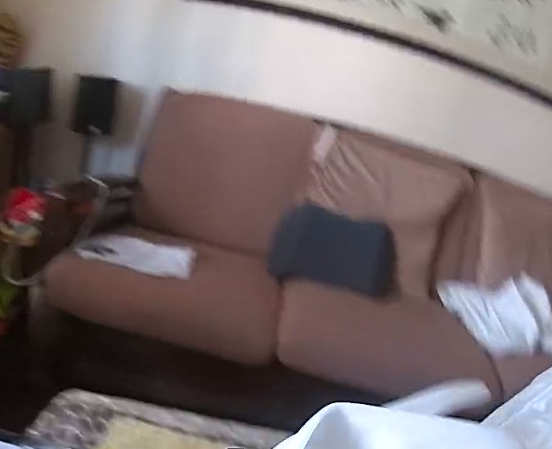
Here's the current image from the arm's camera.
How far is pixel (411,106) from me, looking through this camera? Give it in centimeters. About 190.4cm
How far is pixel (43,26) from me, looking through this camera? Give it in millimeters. About 1807mm
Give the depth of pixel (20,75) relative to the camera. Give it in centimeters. About 162.2cm
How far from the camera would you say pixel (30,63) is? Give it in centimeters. About 182.5cm
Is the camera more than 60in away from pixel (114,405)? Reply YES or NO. NO
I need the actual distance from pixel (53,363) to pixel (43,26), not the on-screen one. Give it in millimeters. About 1395mm
